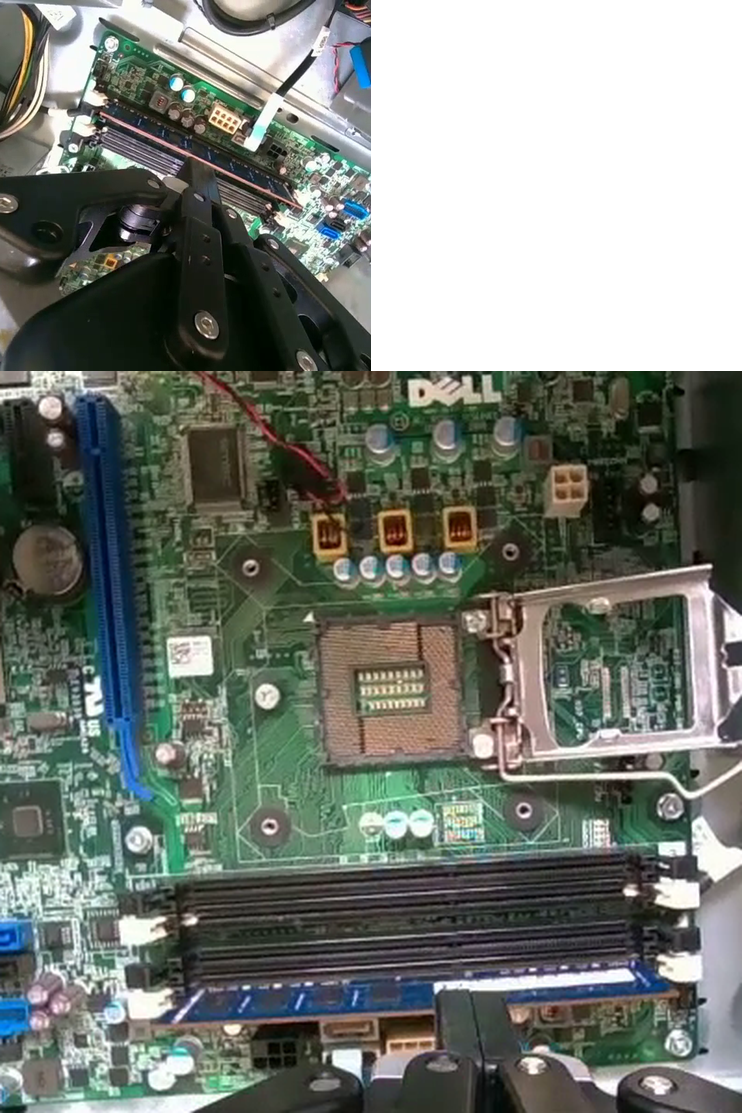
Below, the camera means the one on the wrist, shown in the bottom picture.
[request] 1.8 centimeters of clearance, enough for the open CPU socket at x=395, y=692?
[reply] no
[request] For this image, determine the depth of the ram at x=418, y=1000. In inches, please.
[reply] around 7.7 inches
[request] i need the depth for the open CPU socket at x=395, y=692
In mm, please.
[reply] around 212 millimeters
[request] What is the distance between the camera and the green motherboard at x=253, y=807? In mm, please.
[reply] around 215 millimeters
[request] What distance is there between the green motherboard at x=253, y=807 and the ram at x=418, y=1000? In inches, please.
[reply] around 2.9 inches
